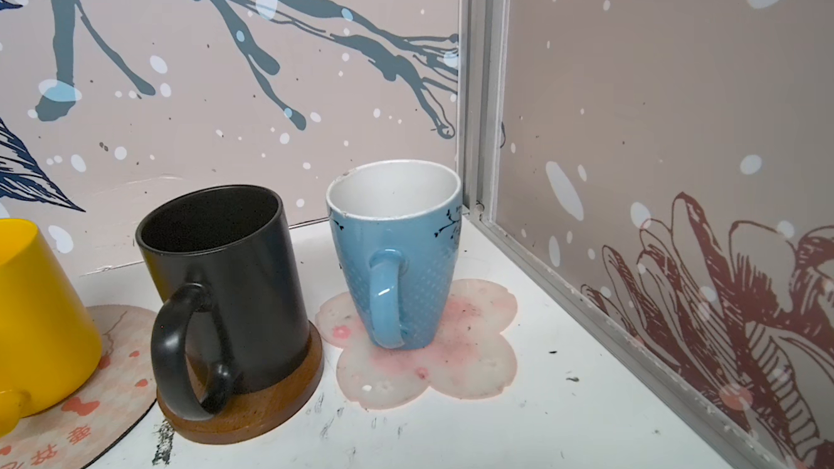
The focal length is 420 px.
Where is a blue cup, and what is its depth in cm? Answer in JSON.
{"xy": [394, 200], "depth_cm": 29.0}
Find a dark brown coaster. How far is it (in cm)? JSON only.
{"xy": [256, 412], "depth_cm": 25.3}
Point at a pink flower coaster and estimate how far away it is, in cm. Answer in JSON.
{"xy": [465, 363], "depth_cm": 28.5}
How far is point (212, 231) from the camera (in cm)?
27.3
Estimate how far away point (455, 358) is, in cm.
28.8
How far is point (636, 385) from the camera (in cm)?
26.3
